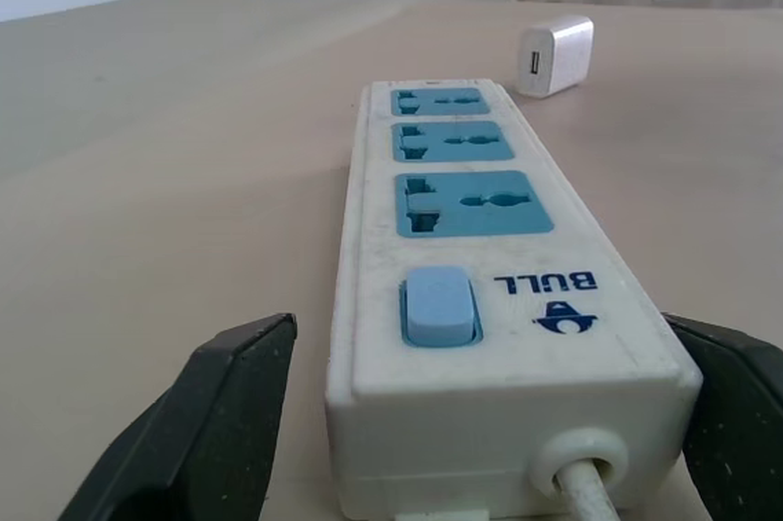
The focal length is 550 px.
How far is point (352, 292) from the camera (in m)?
0.095
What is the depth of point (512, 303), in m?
0.090
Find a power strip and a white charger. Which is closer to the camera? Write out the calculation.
Power strip: pixel (496, 362), depth ≈ 7.9 cm
White charger: pixel (555, 57), depth ≈ 27.9 cm
Depths: 7.9 < 27.9
Closer: power strip
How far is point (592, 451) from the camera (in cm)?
8.1
